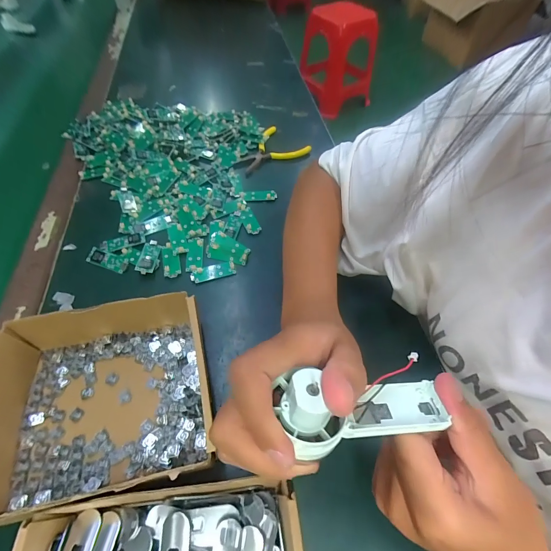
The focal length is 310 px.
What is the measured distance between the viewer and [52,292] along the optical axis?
33.8cm

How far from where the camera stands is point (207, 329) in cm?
32.3

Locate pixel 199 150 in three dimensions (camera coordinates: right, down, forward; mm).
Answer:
(-121, -199, 491)

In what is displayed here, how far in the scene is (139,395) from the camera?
27.7 cm

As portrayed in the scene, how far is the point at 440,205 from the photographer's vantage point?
23.4 cm

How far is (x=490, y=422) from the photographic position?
0.856 feet

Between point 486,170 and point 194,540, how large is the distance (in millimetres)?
315

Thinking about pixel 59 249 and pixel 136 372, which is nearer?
pixel 136 372

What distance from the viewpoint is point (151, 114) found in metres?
0.523

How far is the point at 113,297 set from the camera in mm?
338

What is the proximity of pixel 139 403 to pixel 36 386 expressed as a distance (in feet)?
0.312

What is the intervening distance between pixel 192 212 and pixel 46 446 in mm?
278

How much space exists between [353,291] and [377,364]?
3.41 inches

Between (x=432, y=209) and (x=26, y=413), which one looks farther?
(x=26, y=413)

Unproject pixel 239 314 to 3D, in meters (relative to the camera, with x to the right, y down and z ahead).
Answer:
(-0.039, 0.042, 0.335)

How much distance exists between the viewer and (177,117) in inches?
20.52

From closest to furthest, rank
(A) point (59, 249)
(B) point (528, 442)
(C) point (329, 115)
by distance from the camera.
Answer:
(B) point (528, 442), (A) point (59, 249), (C) point (329, 115)

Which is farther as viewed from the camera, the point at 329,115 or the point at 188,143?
the point at 329,115

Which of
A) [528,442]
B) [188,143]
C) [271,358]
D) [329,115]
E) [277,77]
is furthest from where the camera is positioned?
[329,115]

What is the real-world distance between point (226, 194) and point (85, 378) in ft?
0.925

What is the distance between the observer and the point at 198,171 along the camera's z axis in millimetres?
459

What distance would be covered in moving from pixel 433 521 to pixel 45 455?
0.916 feet

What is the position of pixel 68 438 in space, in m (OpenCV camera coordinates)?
(-0.171, 0.135, 0.255)
